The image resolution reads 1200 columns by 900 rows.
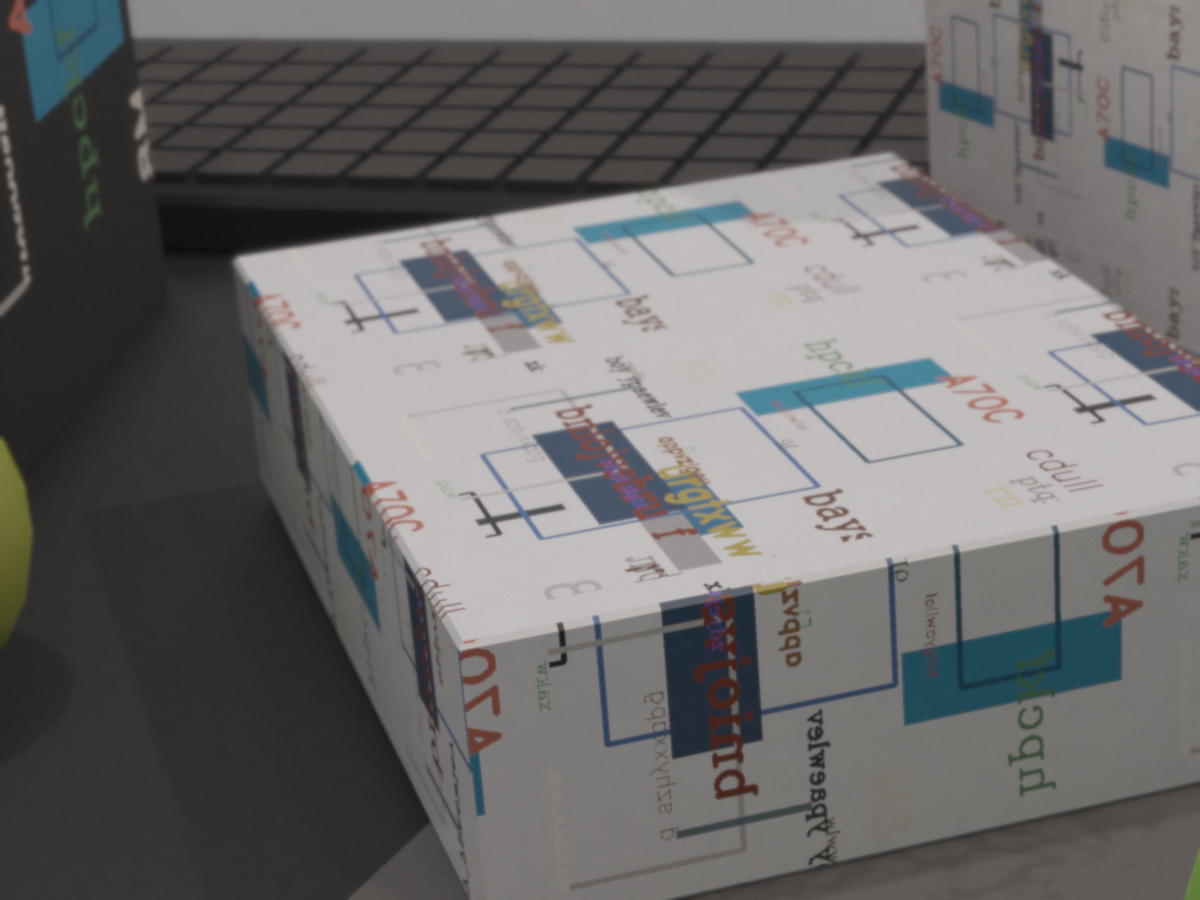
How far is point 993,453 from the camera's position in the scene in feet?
1.298

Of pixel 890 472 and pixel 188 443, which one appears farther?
pixel 188 443

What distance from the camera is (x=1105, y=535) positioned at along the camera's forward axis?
1.227 ft

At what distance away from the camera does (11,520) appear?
0.431 meters

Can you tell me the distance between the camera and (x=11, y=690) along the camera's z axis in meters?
0.454

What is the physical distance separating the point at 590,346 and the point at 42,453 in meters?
0.144

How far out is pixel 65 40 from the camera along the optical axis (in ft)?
1.848

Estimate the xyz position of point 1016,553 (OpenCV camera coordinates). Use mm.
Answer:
(54, 13, 371)

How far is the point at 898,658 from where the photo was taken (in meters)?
0.372

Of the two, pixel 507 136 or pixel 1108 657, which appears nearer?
pixel 1108 657

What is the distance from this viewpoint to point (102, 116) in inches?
23.05

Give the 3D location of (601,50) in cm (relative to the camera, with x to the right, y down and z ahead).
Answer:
(0.0, -10.3, 73.2)

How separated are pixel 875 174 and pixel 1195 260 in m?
0.060

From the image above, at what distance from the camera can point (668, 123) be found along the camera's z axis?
2.180 feet

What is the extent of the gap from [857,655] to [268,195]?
0.308 meters

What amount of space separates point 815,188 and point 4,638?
0.169 meters

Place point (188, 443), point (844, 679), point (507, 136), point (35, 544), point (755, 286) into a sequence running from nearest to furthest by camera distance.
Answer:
point (844, 679) → point (755, 286) → point (35, 544) → point (188, 443) → point (507, 136)

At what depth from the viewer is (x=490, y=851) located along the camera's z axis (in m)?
0.364

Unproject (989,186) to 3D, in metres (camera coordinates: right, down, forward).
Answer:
(0.077, -0.052, 0.564)

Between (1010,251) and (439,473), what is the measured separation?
0.121m

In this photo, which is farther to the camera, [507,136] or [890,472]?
[507,136]

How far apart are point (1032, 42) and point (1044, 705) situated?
0.642ft

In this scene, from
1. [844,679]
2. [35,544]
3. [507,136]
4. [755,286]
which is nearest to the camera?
[844,679]
